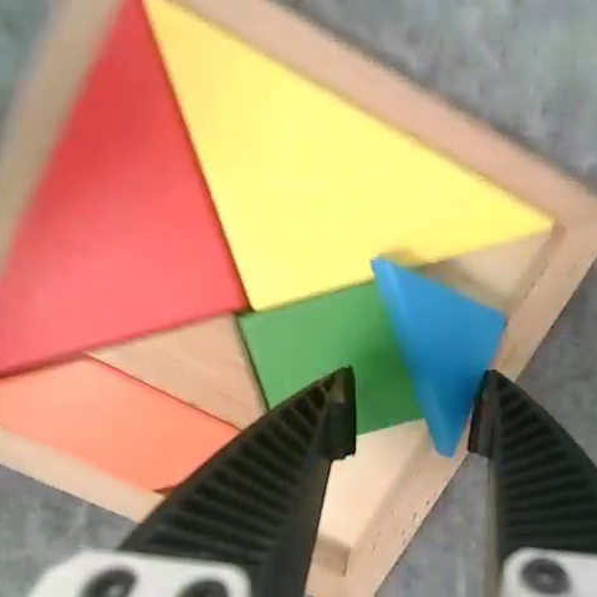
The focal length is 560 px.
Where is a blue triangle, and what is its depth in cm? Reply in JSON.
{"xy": [443, 337], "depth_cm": 12.5}
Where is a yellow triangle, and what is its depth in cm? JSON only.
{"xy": [317, 212], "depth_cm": 12.4}
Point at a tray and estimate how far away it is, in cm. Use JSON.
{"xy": [577, 249], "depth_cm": 12.7}
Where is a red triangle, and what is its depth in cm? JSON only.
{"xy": [106, 238], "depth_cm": 12.4}
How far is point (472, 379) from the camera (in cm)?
12.7
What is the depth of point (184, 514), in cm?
8.3
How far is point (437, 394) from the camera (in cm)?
12.5
